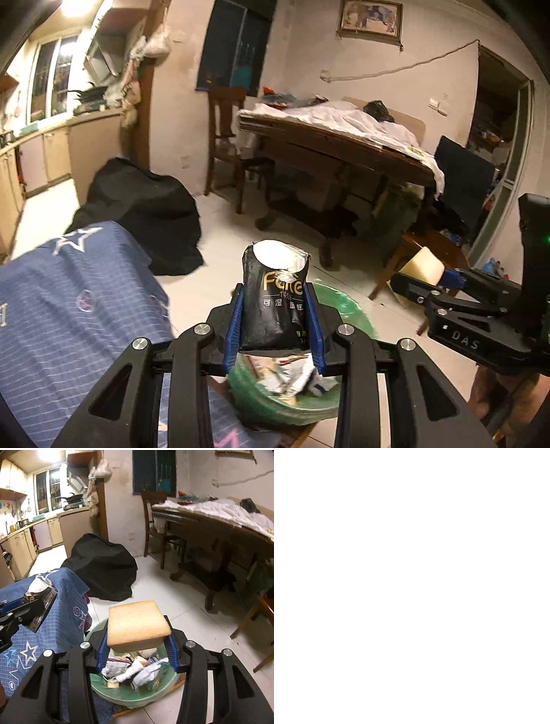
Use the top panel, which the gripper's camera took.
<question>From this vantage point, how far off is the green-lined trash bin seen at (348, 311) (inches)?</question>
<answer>14.3</answer>
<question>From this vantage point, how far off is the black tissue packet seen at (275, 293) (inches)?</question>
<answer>4.1</answer>
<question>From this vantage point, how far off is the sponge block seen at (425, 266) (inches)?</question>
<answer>5.9</answer>
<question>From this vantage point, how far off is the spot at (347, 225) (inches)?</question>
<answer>51.7</answer>
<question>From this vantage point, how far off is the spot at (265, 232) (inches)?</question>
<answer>56.1</answer>
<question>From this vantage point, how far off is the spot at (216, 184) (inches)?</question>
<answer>72.1</answer>
